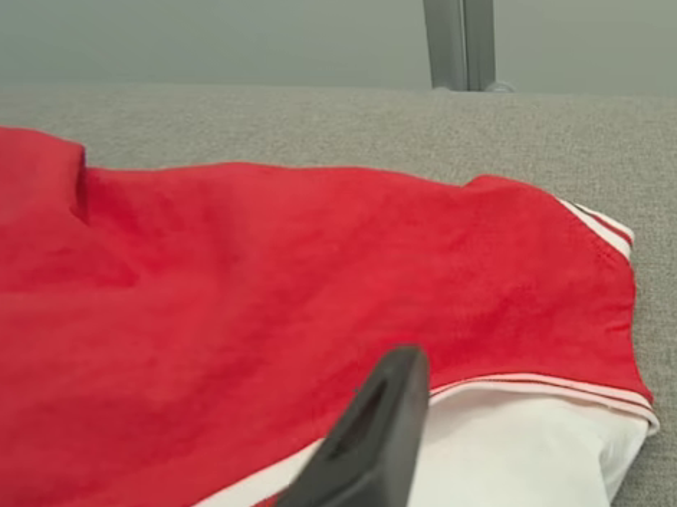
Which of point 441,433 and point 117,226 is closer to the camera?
point 441,433

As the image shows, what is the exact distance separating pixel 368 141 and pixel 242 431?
0.699ft

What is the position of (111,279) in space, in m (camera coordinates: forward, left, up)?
(0.280, 0.077, -0.010)

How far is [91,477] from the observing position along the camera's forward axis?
0.676 feet

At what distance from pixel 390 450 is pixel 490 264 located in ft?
0.52

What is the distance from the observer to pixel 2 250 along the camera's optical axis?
0.952 ft

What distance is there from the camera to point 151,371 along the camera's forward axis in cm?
22.5

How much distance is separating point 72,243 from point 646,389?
21.0 centimetres

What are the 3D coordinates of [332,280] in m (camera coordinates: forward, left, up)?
(0.242, 0.001, -0.009)

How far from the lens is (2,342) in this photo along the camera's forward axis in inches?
9.64

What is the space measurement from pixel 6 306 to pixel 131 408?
2.72 inches

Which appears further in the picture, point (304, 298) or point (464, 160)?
point (464, 160)

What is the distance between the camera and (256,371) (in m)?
0.22

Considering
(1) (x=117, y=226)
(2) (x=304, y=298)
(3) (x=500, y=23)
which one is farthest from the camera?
(3) (x=500, y=23)

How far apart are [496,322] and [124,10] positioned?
713 mm

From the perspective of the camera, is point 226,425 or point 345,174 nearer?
point 226,425

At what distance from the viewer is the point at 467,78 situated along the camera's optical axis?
2.527ft

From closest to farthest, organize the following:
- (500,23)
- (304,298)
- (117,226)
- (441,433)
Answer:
(441,433) → (304,298) → (117,226) → (500,23)

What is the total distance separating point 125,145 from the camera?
0.42 meters

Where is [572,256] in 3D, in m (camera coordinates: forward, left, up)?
(0.238, -0.080, 0.000)

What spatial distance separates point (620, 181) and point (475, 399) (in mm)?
172

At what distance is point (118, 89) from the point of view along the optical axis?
51.9cm

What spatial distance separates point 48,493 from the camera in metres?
0.20
